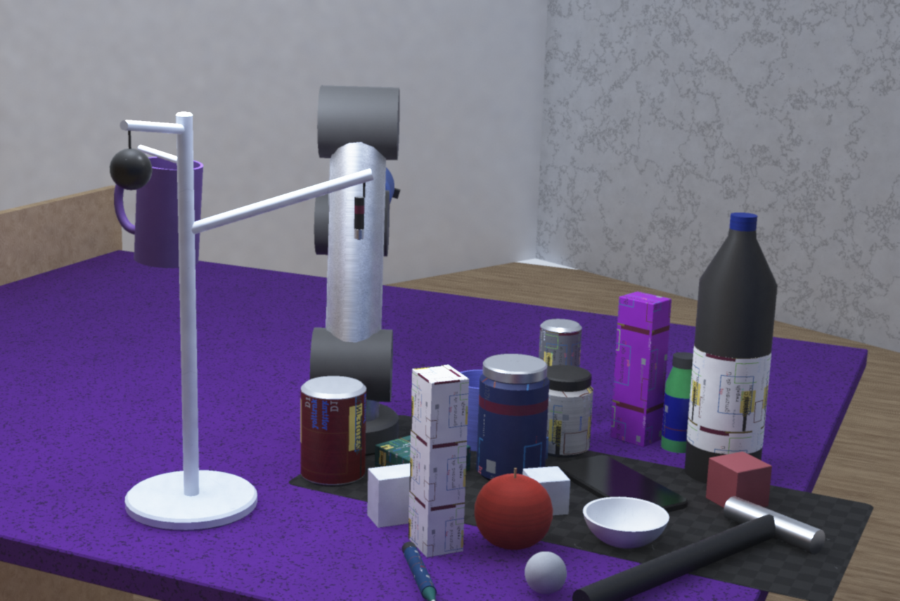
Operator: Give me the depth of the cube @ column 738, row 479. (Unit: metres) Leave out the unit.
Robot: 1.47
Operator: Would you say the surface at column 651, row 502 lies more than 2 meters from where the camera is? True or false?
Robot: False
Operator: How far is the marker @ column 419, row 571 away from the cube @ column 738, row 479, in metres? Leave out the unit.
Robot: 0.40
